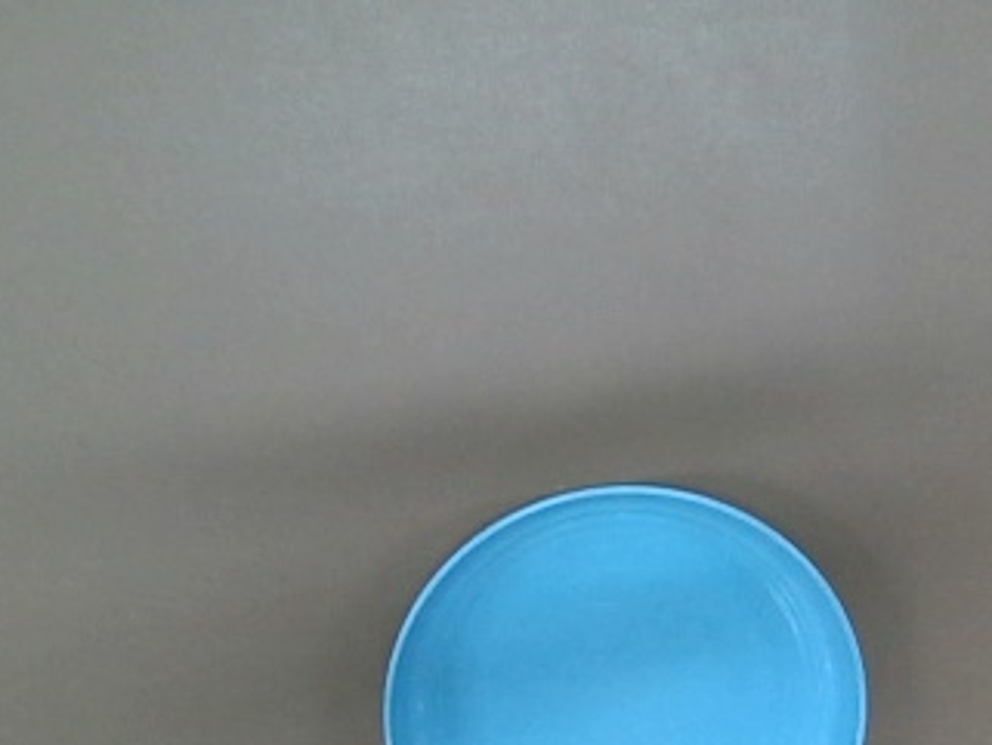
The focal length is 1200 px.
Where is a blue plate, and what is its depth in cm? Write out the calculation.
Location: (631, 690)
Edge pixels: (387, 709), (863, 709)
Apparent size = 863 - 387 = 476 px
Real size: about 19.7 cm
Depth = focal length * real size / apparent size = 1200 * 19.7 / 476 = 49.7 cm
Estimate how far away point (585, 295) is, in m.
0.472
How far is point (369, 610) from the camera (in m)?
0.500
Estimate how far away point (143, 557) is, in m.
0.489
